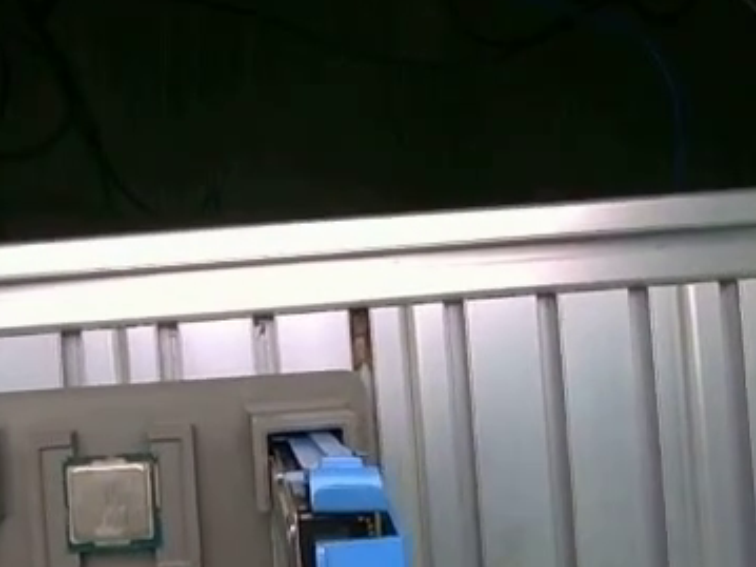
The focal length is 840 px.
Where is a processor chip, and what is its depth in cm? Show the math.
Pixel: (110, 490)
Opposite edges: (109, 458), (113, 548)
Span in pixels = √((113 − 109)² + (548 − 458)²) = 90 px
Actual span ≈ 3.5 cm
Distance = focal length × actual span ÷ span in pixels = 840 × 3.5 ÷ 90 = 32.7 cm
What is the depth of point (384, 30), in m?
1.182
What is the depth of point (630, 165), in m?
1.197
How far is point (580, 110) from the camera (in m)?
1.194
